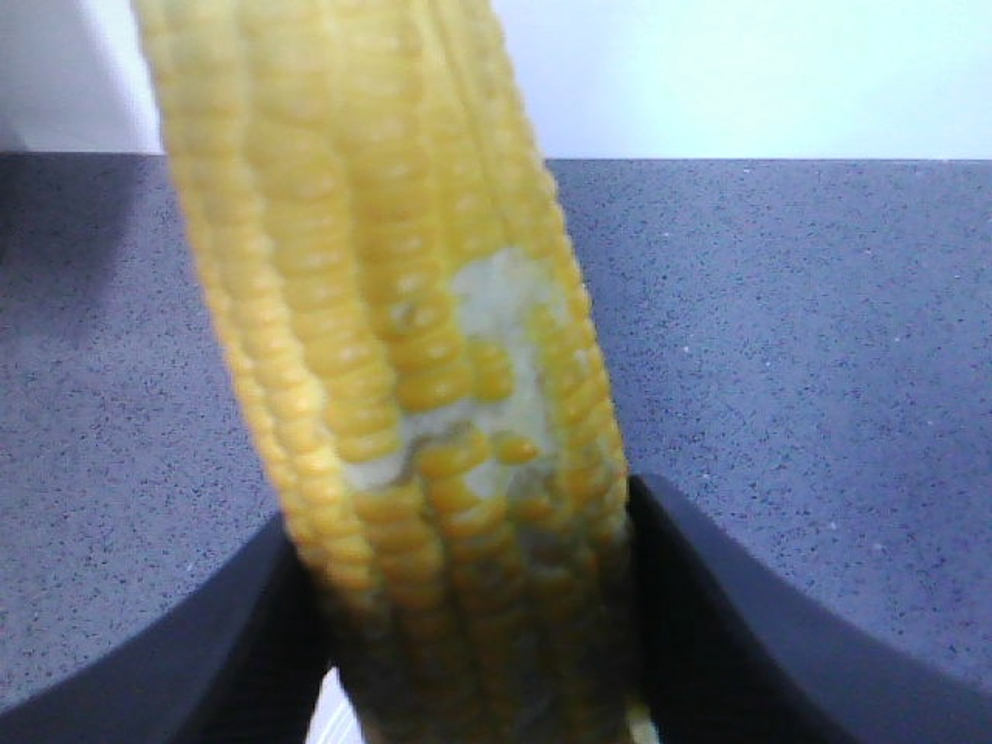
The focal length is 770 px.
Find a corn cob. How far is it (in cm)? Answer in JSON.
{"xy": [397, 298], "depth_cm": 8.4}
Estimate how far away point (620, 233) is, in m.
0.528
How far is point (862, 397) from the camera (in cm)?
45.6
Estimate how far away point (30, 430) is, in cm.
49.1
